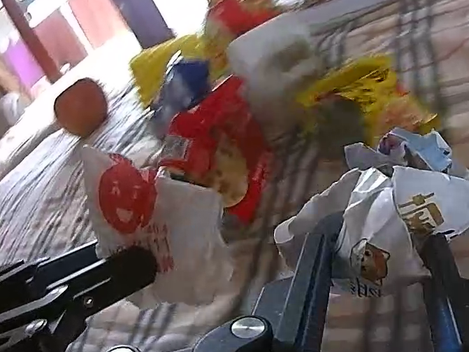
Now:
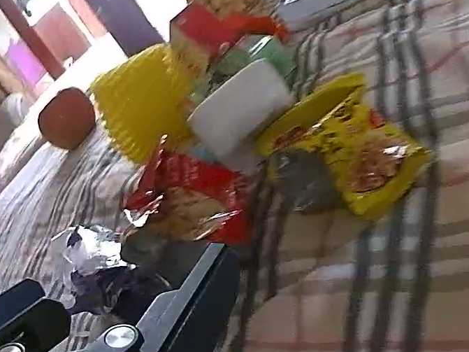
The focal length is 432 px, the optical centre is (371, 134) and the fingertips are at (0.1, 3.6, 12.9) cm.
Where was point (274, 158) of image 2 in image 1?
[314, 110]
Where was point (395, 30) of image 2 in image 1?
[408, 30]
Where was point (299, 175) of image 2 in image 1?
[335, 125]
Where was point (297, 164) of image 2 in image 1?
[338, 109]
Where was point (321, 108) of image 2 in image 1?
[354, 76]
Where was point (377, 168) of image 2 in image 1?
[399, 128]
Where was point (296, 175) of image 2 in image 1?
[332, 125]
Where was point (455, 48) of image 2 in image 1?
[462, 42]
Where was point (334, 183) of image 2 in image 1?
[365, 133]
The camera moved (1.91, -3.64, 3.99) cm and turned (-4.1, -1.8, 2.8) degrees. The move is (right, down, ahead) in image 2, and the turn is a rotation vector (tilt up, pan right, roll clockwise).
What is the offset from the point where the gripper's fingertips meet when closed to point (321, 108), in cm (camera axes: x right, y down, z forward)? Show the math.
Same point in image 1: (354, 76)
Lens distortion: small
With the camera's turn undone = (354, 76) rotated by (4.1, 1.8, -2.8) degrees = (364, 45)
Disparity in y = 45 − 108 = -63 px
Pixels from centre = 45 − 134 = -89 px
Depth = (focal length × move down − pixels from centre × move ahead) / disparity = (432 × (-3.64) − (-89) × 3.99) / (-63) = (-1572.48 − (-355.11)) / (-63) = -1217.37 / (-63) = 19.3 cm
Right of the camera = (x − centre x) × depth / focal length = (321 − 371) × 19.3 / 432 = -2.2 cm
Down from the camera = (y − centre y) × depth / focal length = (108 − 134) × 19.3 / 432 = -1.2 cm
From the fingertips = (right, down, depth) − fingertips = (-2.2, -1.2, 19.3) − (0.1, 3.6, 12.9) = (-2.3, -4.8, 6.4) cm
If I closed now, would that point be between the fingertips? no
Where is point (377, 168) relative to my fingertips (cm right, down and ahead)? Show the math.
Same point in image 1: (399, 128)
Lens distortion: small
With the camera's turn undone = (399, 128) rotated by (4.1, 1.8, -2.8) degrees = (412, 95)
Disparity in y = 95 − 168 = -73 px
Pixels from centre = 95 − 134 = -39 px
Depth = (focal length × move down − pixels from centre × move ahead) / disparity = (432 × (-3.64) − (-39) × 3.99) / (-73) = (-1572.48 − (-155.61)) / (-73) = -1416.87 / (-73) = 19.4 cm
Right of the camera = (x − centre x) × depth / focal length = (377 − 371) × 19.4 / 432 = 0.3 cm
Down from the camera = (y − centre y) × depth / focal length = (168 − 134) × 19.4 / 432 = 1.5 cm
From the fingertips = (right, down, depth) − fingertips = (0.3, 1.5, 19.4) − (0.1, 3.6, 12.9) = (0.2, -2.1, 6.5) cm
If I closed now, would that point be between the fingertips? no
